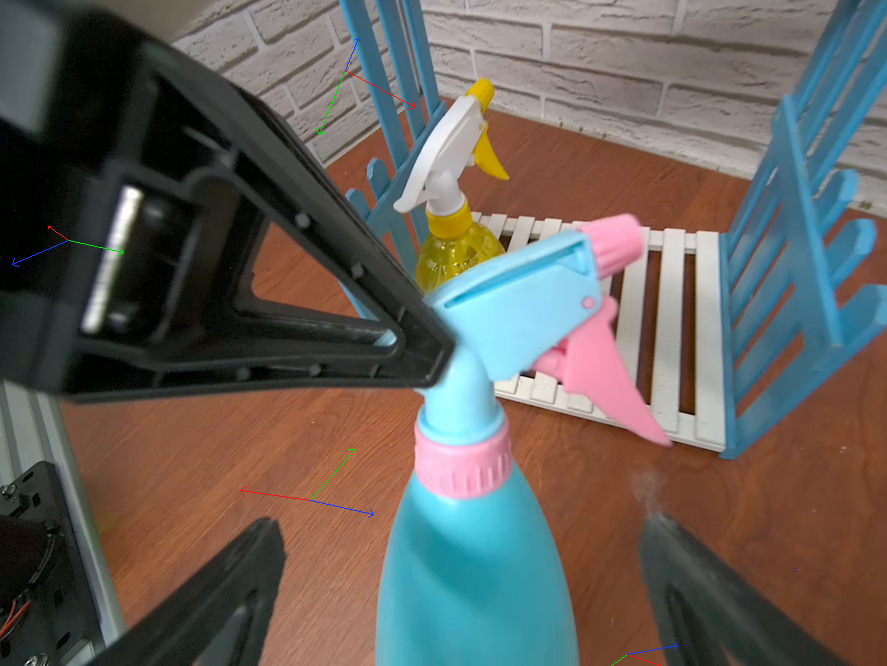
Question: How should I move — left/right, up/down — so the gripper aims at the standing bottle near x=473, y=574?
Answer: Adjust 0.1 inches to the right and 1.1 inches down.

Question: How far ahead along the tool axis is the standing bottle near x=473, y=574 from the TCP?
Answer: Something like 0.4 inches.

